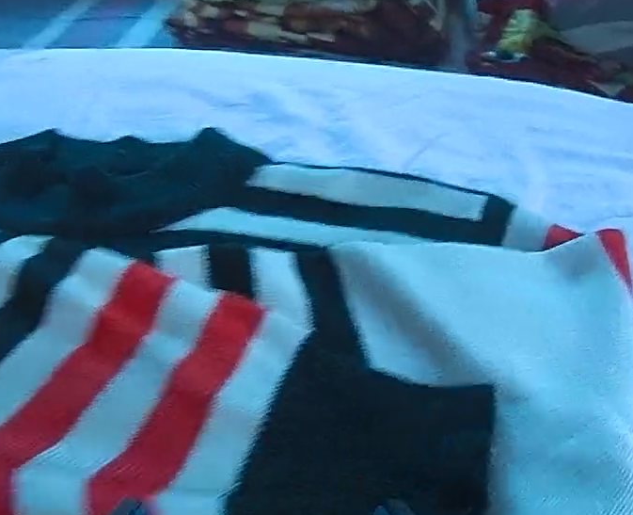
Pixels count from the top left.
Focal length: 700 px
Report the depth value at the spot at pixel [470, 319].
Answer:
Approximately 26.2 centimeters.
How much is the distance from the spot at pixel [577, 107] to the spot at pixel [470, 319]?
Answer:
My estimate is 29.2 centimeters.
Range to the small shirt at [113, 355]?
Answer:
The camera is 23.5 centimeters from the small shirt at [113, 355].
Nearer to camera: the spot at pixel [470, 369], or the spot at pixel [65, 203]?
Answer:
That's the spot at pixel [470, 369].
